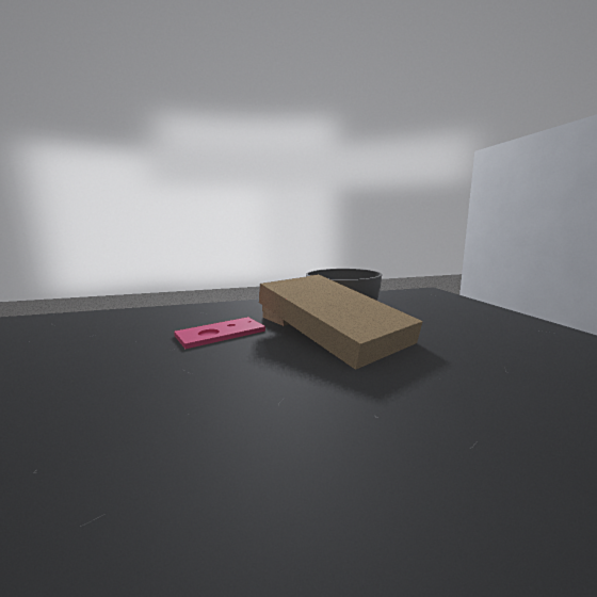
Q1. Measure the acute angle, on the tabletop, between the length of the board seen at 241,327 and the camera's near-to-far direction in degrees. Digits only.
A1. 56

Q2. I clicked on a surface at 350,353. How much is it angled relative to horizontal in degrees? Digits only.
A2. 90

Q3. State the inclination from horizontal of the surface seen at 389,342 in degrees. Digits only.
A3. 79

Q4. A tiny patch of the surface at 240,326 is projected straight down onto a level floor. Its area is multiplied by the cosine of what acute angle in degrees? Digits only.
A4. 1

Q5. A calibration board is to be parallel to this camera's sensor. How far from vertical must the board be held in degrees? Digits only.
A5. 13

